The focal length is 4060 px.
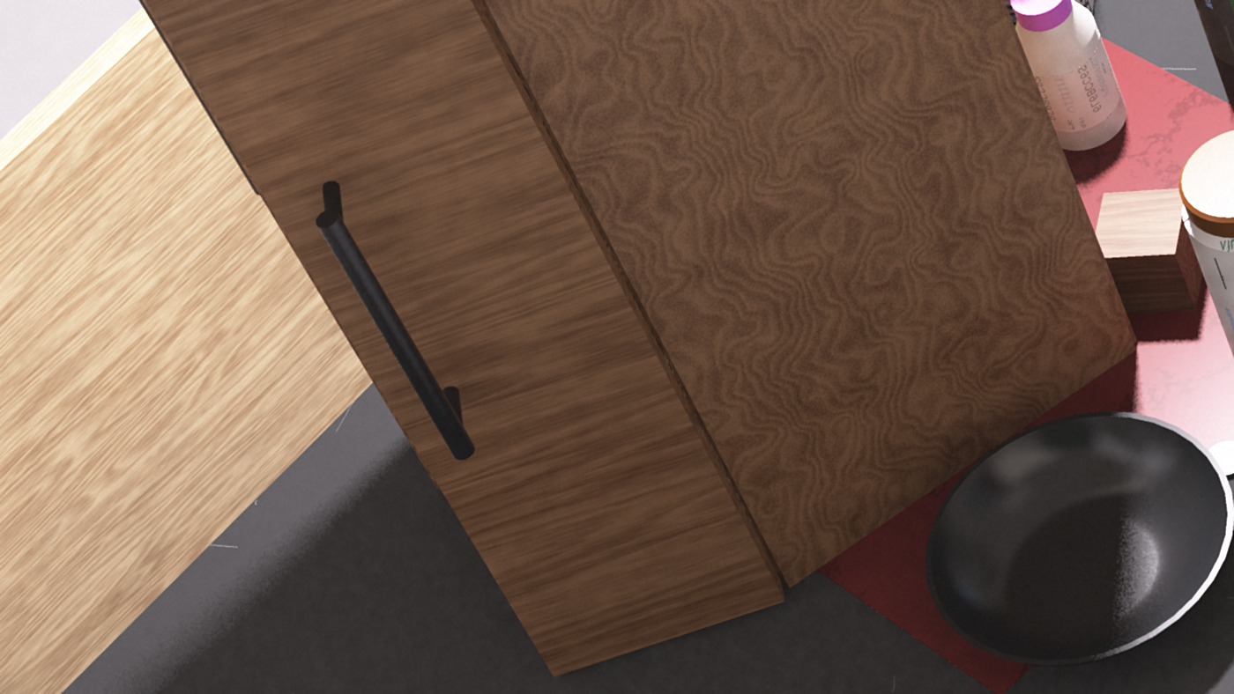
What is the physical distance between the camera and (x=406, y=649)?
2.12m

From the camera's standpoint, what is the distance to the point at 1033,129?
1956 mm

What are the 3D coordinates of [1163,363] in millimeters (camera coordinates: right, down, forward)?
(278, 8, 2067)

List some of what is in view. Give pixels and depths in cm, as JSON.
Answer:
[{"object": "bowl", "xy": [1079, 539], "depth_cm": 200.6}]

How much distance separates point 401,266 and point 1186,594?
41.5 centimetres

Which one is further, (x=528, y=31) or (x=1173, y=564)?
(x=1173, y=564)

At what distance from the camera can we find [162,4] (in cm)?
172.3

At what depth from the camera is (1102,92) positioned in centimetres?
216.1

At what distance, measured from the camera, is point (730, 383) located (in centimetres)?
195.5

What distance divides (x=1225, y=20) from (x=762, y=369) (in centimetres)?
33.5

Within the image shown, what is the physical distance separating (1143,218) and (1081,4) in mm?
195

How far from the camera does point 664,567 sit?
2.02 metres

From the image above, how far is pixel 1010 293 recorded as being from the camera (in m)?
2.01

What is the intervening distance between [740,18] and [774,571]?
13.36 inches

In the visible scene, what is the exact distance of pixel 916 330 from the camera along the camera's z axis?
1995 mm

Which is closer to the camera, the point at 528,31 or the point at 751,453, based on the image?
the point at 528,31

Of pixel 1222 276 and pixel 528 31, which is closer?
pixel 528 31

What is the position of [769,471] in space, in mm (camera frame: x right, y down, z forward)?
(75, 62, 2002)
